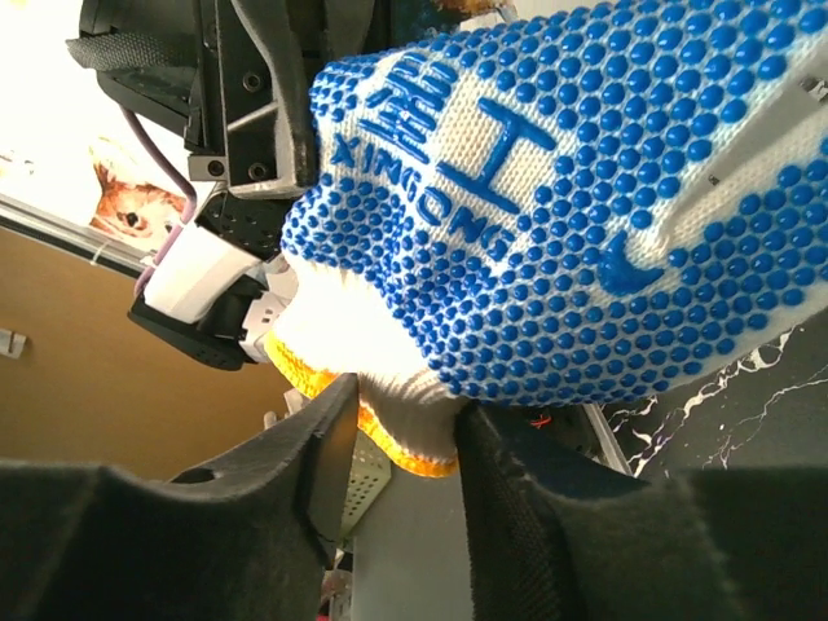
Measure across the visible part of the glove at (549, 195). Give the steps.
Physical size ≈ 7.6 cm
Edge pixels: (516, 24), (591, 402)
Size in pixels = √((591 - 516)² + (402 - 24)²) = 385 px
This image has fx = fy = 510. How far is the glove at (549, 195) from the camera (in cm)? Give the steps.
Depth = focal length × physical size / size in pixels = 510 × 7.6 / 385 = 10.1 cm
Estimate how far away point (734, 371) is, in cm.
36.7
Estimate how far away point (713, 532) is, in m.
0.030
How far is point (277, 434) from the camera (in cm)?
9.4
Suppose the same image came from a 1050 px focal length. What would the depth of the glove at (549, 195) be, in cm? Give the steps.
Depth = focal length × physical size / size in pixels = 1050 × 7.6 / 385 = 20.7 cm
